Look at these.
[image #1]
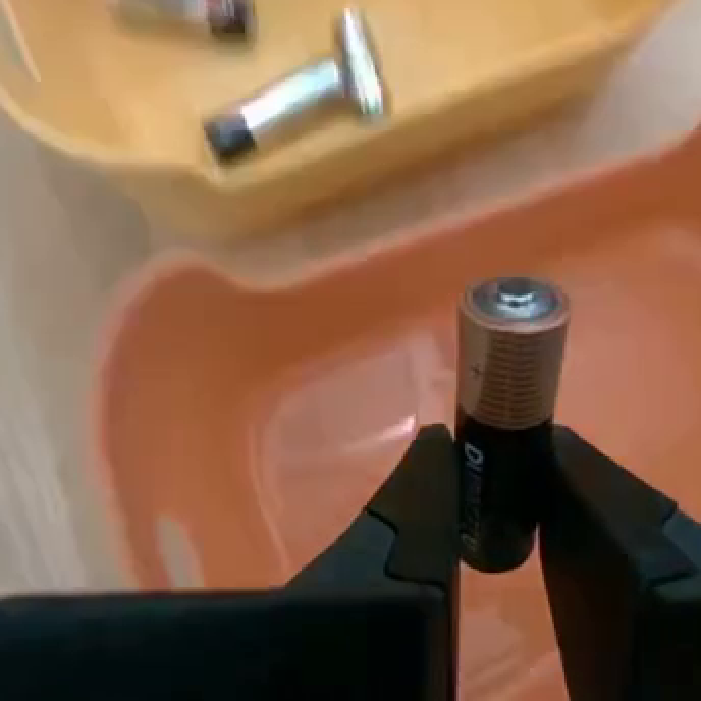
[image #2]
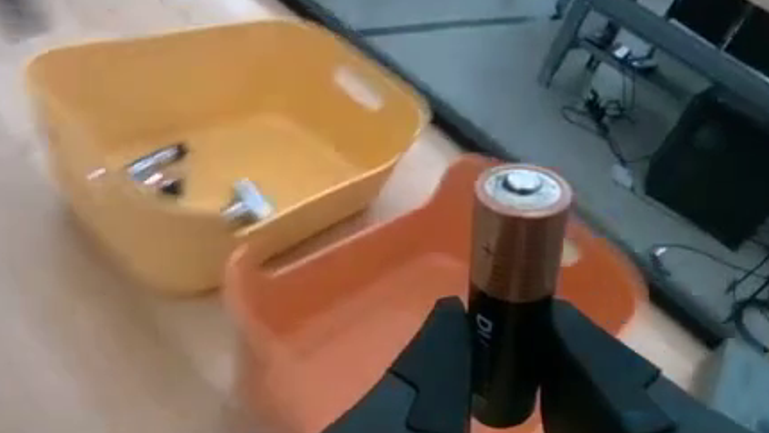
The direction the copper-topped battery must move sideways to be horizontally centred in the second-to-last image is left.
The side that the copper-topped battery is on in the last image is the right.
